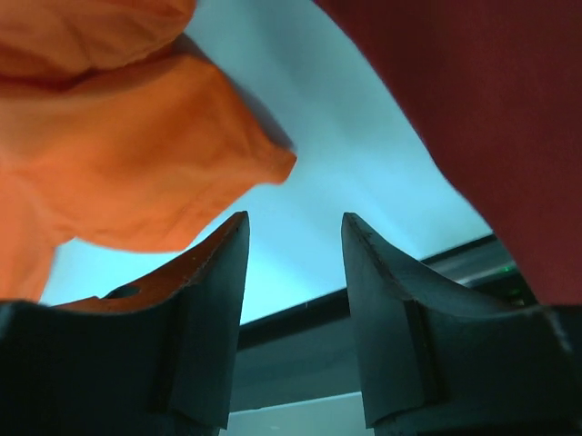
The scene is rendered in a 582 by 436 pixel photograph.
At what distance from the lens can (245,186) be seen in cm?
20.1

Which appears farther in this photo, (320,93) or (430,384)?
(320,93)

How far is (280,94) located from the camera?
0.562ft

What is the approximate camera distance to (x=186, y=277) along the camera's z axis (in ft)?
0.28

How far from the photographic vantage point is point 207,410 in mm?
91

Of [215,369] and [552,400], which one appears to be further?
[215,369]

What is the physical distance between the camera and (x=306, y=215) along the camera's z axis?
8.25 inches

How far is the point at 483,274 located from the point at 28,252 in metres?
0.30

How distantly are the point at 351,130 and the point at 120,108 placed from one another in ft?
0.36

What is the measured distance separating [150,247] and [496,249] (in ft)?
0.70

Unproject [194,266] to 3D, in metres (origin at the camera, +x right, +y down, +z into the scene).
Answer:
(-0.027, 0.015, 0.092)

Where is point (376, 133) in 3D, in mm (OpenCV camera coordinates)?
(38, -38, 174)

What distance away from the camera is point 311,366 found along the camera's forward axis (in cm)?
30.6

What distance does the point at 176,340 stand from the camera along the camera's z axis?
0.07 metres

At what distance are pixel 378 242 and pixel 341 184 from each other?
0.09m

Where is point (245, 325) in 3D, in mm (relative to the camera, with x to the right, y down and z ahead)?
(-44, 94, 288)

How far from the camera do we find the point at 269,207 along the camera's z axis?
21.0 cm

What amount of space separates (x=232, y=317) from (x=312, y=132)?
0.10 m

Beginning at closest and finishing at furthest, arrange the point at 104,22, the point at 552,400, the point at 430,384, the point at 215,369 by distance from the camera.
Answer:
the point at 552,400, the point at 430,384, the point at 215,369, the point at 104,22

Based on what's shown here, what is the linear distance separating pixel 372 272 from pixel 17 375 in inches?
3.10

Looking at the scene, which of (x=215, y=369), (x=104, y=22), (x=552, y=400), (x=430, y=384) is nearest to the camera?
(x=552, y=400)

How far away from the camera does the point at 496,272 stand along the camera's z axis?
215mm

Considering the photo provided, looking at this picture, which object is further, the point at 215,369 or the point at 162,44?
the point at 162,44
